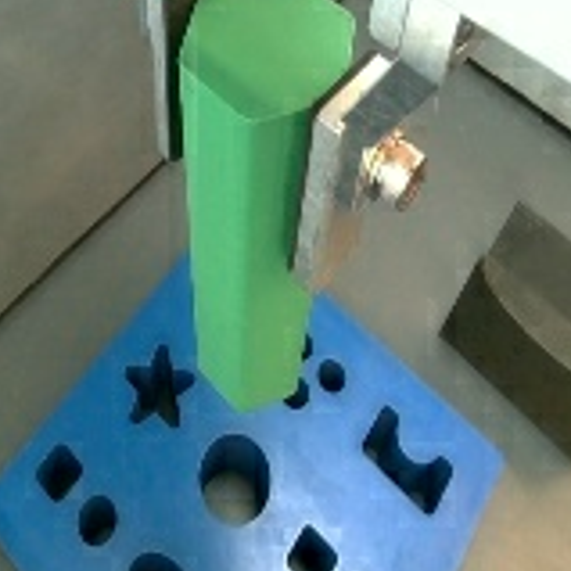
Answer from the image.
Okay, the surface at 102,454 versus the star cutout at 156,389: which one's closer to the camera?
surface at 102,454
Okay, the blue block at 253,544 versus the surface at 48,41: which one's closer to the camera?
blue block at 253,544
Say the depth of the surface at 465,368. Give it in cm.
45.1
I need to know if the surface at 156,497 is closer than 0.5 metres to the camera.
yes
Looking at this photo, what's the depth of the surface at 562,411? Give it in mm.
416
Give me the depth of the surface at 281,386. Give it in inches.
8.1
